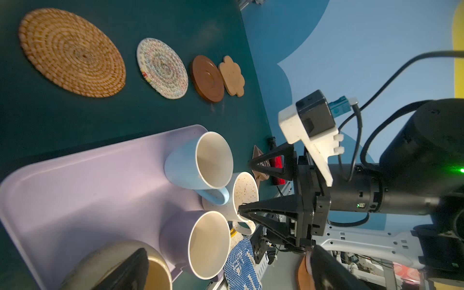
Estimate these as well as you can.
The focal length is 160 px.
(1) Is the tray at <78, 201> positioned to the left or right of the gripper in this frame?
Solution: Left
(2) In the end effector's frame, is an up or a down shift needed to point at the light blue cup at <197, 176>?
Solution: Down
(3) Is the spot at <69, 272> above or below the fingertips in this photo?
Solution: Below
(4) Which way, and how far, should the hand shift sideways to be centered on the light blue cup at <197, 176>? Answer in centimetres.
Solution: Left 4.1 centimetres
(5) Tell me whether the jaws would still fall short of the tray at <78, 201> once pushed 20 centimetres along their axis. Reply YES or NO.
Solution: NO
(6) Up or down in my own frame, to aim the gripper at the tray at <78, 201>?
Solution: Down
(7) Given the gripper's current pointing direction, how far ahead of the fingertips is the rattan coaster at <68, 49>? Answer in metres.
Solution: 0.188 metres
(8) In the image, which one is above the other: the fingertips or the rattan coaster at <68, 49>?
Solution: The rattan coaster at <68, 49>
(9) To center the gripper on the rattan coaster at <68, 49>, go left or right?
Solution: Left
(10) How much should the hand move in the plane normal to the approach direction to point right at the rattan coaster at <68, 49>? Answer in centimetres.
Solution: Left 20.3 centimetres, then up 11.2 centimetres
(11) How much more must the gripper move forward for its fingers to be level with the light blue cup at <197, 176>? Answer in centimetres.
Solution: 13.0 centimetres
